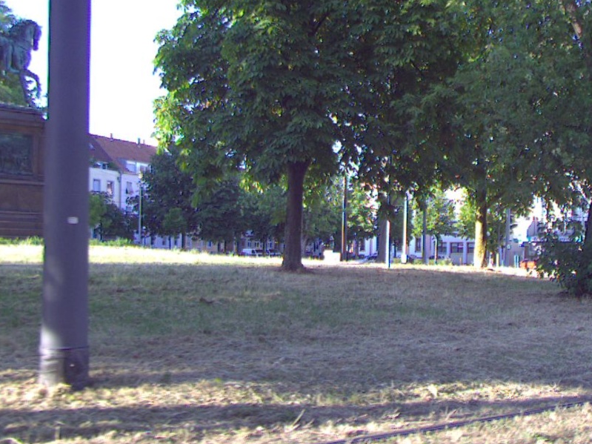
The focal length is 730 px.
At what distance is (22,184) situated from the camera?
33.3m

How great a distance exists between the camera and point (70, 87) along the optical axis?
673 centimetres

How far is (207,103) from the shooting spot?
21.2 metres

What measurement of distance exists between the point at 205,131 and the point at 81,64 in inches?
532

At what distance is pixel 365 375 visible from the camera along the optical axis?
781 centimetres

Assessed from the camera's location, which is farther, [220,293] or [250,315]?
[220,293]

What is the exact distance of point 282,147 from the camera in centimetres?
1727

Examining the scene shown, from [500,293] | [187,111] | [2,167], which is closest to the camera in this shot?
[500,293]

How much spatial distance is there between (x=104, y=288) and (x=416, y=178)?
10355mm

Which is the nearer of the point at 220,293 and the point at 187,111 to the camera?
the point at 220,293

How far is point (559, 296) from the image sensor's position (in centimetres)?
1589

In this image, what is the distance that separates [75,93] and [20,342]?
3131mm

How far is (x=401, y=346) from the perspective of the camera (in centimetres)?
922

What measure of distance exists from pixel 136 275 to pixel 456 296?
279 inches

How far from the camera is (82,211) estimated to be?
695cm

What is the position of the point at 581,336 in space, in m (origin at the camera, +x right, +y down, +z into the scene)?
(4.44, 1.69, 11.01)

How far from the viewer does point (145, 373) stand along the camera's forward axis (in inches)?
294

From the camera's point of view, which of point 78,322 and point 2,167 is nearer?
point 78,322

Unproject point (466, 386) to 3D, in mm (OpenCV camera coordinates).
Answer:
(1870, 1732, 7847)

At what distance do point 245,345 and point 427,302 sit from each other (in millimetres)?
5972

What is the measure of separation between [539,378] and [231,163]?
1208 cm

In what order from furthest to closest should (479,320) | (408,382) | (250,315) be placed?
(479,320)
(250,315)
(408,382)

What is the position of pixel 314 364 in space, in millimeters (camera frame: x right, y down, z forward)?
(216, 1533, 8110)
